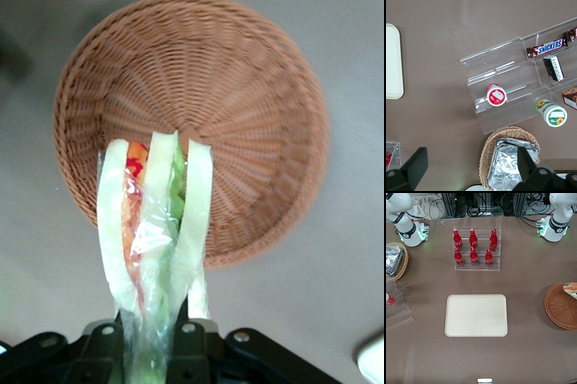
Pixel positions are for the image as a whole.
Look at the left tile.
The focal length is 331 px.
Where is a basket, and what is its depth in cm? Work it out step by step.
Pixel: (249, 87)
Opposite edges: (62, 75), (323, 172)
Size in the image = sqrt((323 - 62)^2 + (172 - 75)^2) = 278 px
True size: about 28.7 cm
Depth = focal length * true size / size in the image = 331 * 28.7 / 278 = 34.2 cm
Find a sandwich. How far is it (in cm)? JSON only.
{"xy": [156, 222], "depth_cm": 13.7}
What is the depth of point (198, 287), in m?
0.143
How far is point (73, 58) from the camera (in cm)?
33.3
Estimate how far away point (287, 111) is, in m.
0.349
